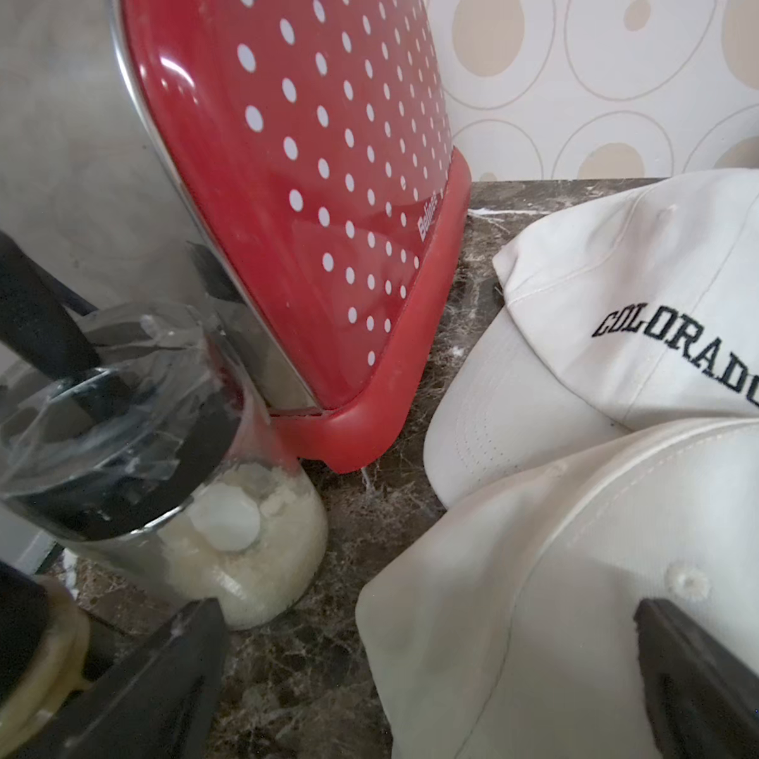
**Under 200 millimeters from my fingertips to the white brim @ x=510, y=420?**
Yes

